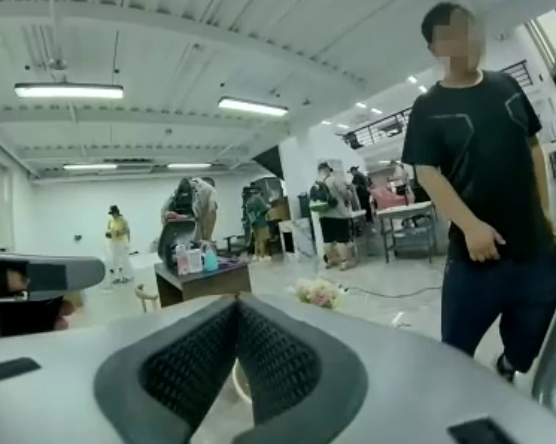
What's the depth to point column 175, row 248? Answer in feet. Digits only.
4.7

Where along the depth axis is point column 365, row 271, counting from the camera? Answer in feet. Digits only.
10.0

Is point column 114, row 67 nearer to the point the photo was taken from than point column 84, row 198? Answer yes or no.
yes

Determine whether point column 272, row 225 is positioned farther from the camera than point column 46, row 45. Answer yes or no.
yes

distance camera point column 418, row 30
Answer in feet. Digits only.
6.5

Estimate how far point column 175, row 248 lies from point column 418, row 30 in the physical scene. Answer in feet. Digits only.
11.5

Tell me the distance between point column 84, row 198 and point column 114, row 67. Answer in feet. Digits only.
12.6

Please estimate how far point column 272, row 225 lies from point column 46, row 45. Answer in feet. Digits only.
15.7

